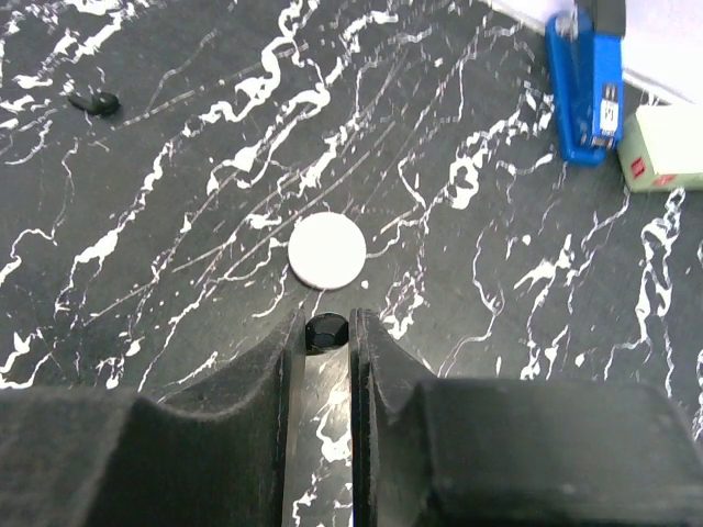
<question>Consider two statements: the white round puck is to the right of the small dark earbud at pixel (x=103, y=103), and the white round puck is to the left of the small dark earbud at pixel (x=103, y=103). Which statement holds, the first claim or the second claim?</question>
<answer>The first claim.</answer>
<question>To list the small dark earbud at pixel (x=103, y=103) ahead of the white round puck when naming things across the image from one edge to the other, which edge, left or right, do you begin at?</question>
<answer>Left.</answer>
